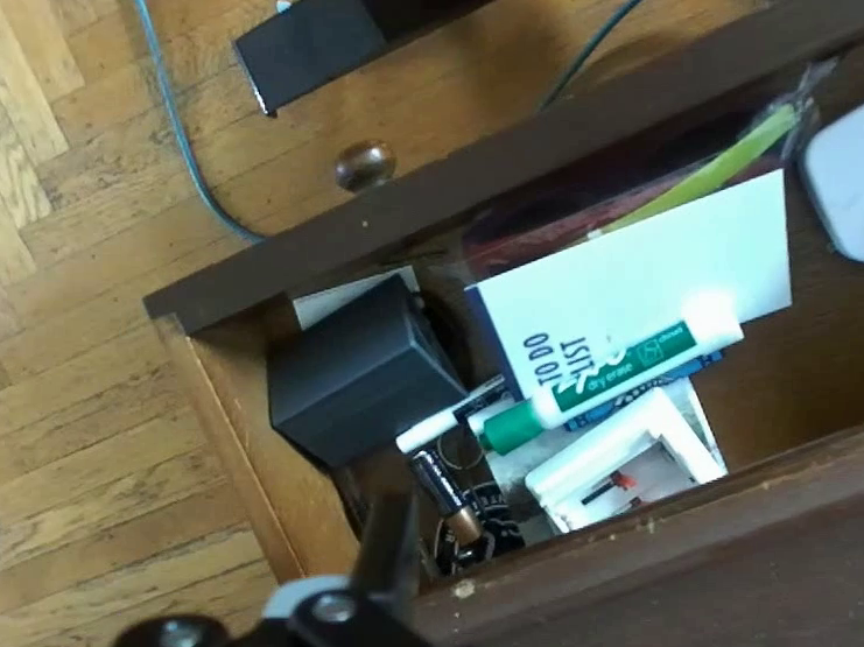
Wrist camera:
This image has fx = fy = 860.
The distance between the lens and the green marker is 0.360 meters.
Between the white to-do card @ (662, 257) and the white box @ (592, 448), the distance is 0.083 meters.
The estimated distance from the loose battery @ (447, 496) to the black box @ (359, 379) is 0.072 meters.
